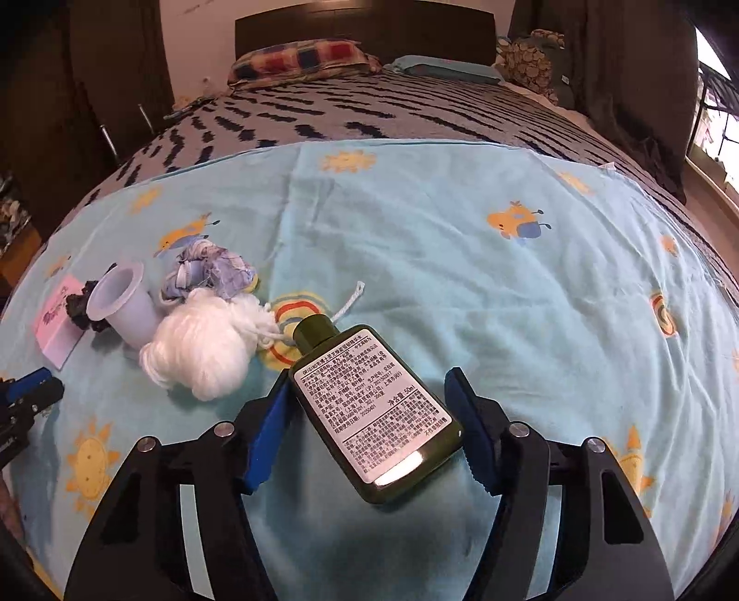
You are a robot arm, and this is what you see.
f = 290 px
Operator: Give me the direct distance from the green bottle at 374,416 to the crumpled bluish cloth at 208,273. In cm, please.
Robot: around 11.2 cm
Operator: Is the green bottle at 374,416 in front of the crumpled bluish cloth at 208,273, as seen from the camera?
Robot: yes
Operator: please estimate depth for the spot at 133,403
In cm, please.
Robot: around 11.5 cm
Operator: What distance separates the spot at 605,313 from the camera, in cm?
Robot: around 13.5 cm
